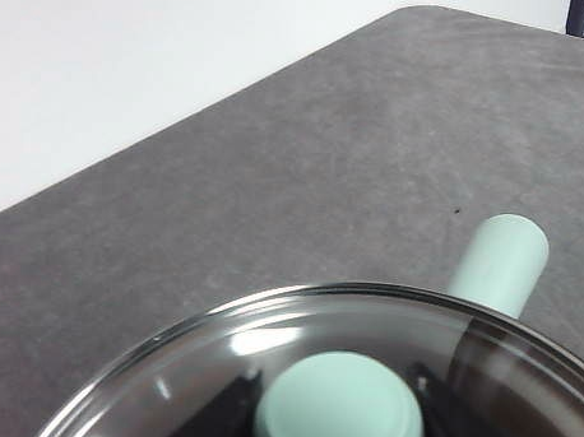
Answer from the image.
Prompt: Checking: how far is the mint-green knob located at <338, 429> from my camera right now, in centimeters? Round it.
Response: Around 9 cm.

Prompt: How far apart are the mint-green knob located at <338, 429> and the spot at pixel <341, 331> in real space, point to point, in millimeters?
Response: They're about 74 mm apart.

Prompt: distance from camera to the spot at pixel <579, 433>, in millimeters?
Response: Roughly 133 mm.

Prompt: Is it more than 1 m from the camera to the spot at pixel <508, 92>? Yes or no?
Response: No.

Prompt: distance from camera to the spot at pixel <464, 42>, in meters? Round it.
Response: Around 0.67 m.

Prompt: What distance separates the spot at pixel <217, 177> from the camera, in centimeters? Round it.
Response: The spot at pixel <217, 177> sits about 49 cm away.

